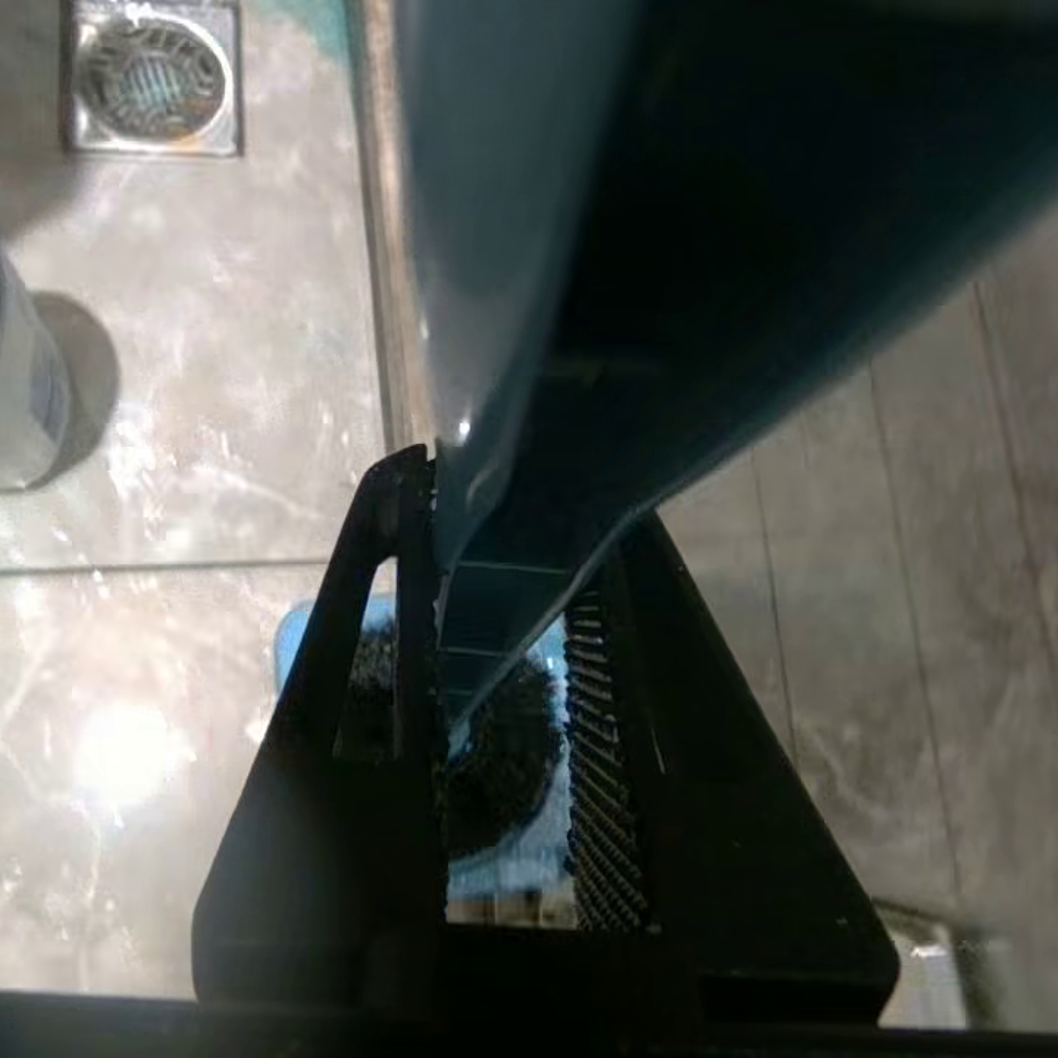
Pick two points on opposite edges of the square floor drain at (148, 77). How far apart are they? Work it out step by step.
Physical size ≈ 9.2 cm
Endpoints: (63, 77), (238, 77)
Apparent size = 238 − 63 = 175 px
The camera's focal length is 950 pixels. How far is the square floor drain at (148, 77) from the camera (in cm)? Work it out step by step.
Distance from the camera = focal length × physical size / apparent size = 950 × 9.2 / 175 = 49.9 cm
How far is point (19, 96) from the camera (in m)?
0.489
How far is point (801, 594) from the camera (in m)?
0.499
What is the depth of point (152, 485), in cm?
46.4
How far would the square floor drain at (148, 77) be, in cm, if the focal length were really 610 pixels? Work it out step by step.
Distance from the camera = focal length × physical size / apparent size = 610 × 9.2 / 175 = 32.1 cm
